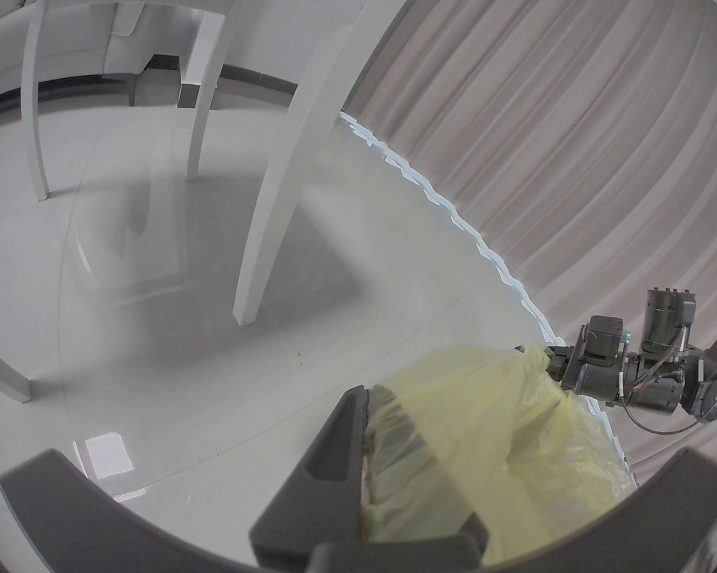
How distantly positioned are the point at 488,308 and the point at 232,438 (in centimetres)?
80.8

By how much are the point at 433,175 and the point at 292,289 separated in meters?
1.251

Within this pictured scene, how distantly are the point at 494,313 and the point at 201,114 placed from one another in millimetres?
1004

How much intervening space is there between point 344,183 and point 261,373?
68.7cm

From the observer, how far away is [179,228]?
340mm

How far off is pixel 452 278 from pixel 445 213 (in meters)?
0.628

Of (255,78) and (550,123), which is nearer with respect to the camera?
(550,123)

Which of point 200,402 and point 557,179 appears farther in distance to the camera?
point 557,179

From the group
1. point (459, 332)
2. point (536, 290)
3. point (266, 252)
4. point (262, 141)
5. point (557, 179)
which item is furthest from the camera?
point (536, 290)

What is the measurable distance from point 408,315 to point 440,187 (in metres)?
1.036

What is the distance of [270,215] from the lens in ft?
0.589

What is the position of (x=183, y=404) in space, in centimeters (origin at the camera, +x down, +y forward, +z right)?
(14.1, 21.6, -20.5)

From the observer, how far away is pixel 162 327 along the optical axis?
0.815ft

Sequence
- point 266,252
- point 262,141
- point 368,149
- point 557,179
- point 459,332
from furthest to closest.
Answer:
1. point 368,149
2. point 557,179
3. point 262,141
4. point 459,332
5. point 266,252

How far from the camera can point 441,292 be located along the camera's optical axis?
2.115 feet

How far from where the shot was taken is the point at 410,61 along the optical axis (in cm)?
109.2

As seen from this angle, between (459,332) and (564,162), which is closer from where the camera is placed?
(459,332)

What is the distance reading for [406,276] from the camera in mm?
606

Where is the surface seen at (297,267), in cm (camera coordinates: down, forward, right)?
(-3.6, 43.4, -11.7)

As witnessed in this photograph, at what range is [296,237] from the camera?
0.483 metres

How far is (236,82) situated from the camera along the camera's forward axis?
3.348ft

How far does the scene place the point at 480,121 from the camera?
0.998 meters

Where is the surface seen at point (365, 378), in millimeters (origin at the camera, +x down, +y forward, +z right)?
(151, 364, 12)
